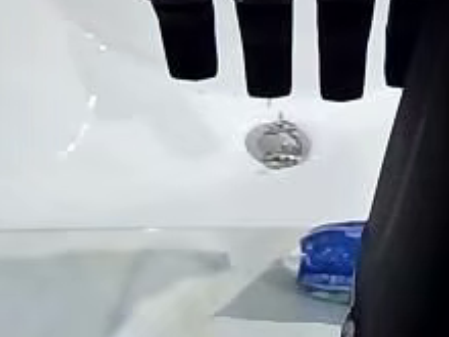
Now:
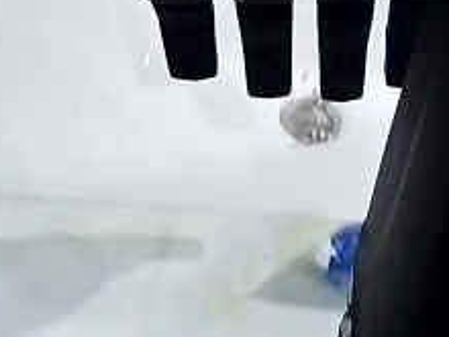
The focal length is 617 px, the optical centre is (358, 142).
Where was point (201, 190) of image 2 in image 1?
[159, 209]
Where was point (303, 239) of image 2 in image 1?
[273, 251]
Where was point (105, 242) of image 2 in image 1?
[54, 270]
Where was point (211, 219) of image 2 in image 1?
[171, 238]
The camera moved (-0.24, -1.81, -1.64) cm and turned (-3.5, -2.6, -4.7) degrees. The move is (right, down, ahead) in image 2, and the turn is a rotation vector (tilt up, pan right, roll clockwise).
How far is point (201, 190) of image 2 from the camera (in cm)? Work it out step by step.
In image 1: (159, 209)
Lens distortion: small
With the camera's turn undone = (159, 209) rotated by (3.5, 2.6, 4.7) degrees = (187, 155)
Shift in y = 155 - 190 = -35 px
Pixels from centre = 155 - 142 = 13 px
Depth = (focal length * move down - pixels from centre * move ahead) / shift = (617 * (-1.81) - 13 * (-1.64)) / (-35) = (-1116.77 - (-21.32)) / (-35) = -1095.45 / (-35) = 31.3 cm
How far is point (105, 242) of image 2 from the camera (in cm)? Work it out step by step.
In image 1: (54, 270)
Lens distortion: small
With the camera's turn undone = (54, 270) rotated by (3.5, 2.6, 4.7) degrees = (83, 206)
Shift in y = 206 - 242 = -36 px
Pixels from centre = 206 - 142 = 64 px
Depth = (focal length * move down - pixels from centre * move ahead) / shift = (617 * (-1.81) - 64 * (-1.64)) / (-36) = (-1116.77 - (-104.96)) / (-36) = -1011.81 / (-36) = 28.1 cm
